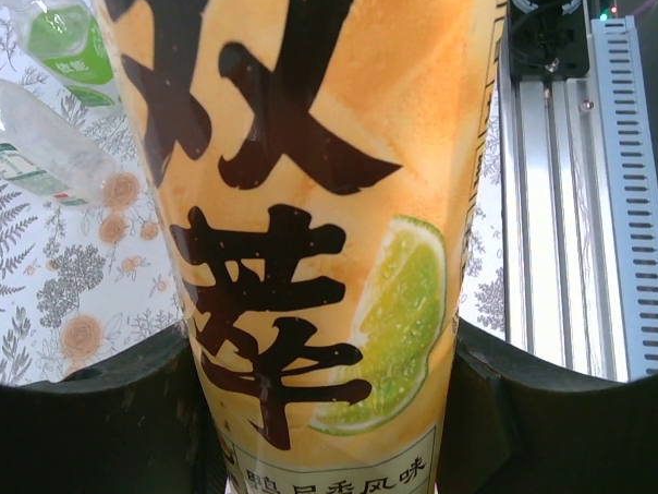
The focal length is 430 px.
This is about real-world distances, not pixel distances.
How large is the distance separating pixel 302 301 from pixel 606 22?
1.680 feet

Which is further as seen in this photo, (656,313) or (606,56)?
(606,56)

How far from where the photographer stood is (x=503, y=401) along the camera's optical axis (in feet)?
0.231

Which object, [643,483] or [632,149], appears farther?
[632,149]

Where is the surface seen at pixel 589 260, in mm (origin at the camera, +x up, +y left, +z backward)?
(-11, -223, -364)

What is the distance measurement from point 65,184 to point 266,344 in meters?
0.383

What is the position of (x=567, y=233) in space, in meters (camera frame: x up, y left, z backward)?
(0.011, -0.208, -0.372)

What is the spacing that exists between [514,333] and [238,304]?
340 millimetres

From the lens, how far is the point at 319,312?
0.213 ft

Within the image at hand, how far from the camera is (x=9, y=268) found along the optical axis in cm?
42.0

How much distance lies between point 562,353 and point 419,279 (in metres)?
0.342

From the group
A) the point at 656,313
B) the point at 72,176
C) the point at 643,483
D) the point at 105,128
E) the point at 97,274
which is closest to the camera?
the point at 643,483

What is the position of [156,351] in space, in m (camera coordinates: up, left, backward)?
(-0.021, 0.035, -0.087)

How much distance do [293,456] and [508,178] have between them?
36.8 centimetres

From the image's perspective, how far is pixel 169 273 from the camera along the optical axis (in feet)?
1.315

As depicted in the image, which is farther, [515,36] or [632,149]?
[515,36]

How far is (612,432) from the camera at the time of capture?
47 millimetres

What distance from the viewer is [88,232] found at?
1.383 feet

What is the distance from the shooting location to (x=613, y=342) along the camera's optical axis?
34.4cm

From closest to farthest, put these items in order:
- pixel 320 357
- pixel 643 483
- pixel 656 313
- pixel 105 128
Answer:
pixel 643 483
pixel 320 357
pixel 656 313
pixel 105 128

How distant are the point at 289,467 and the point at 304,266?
45mm

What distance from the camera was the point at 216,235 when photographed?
0.061m

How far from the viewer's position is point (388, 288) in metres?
0.064
